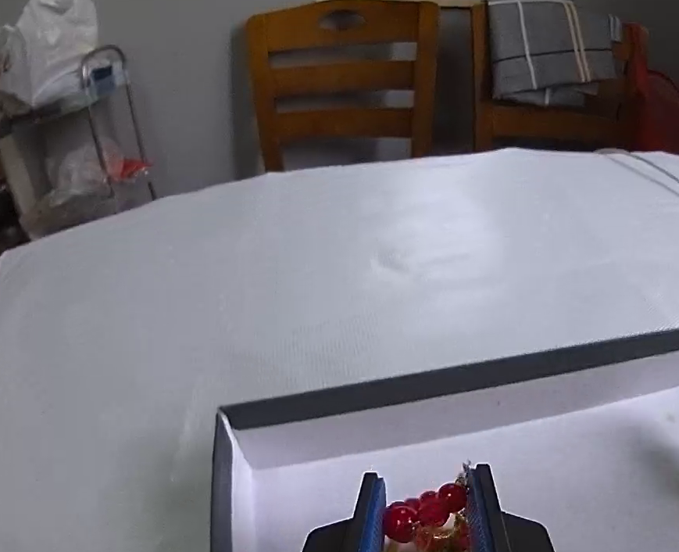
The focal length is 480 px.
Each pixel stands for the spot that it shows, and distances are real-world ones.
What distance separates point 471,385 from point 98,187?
949mm

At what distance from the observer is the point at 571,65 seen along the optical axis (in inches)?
35.95

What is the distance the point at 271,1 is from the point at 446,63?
1.404ft

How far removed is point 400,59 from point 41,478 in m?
1.034

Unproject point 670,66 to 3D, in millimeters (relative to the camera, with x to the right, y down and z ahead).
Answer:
(806, -598, 952)

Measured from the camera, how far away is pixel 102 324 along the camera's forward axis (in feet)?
0.969

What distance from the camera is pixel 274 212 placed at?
15.24 inches

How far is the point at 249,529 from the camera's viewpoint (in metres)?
0.165

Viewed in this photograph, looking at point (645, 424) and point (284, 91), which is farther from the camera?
point (284, 91)

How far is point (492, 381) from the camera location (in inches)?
6.92

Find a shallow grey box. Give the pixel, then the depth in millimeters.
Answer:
[507, 363], 173 millimeters

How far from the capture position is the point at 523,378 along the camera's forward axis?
0.581 feet

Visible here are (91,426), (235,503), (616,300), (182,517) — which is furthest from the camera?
(616,300)

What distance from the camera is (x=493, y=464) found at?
0.575 ft

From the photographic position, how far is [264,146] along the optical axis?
1095 mm

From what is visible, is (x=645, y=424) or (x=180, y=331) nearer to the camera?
(x=645, y=424)

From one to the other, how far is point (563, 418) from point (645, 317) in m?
0.105

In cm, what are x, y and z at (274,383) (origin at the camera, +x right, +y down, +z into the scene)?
(-3.3, 5.2, 23.3)
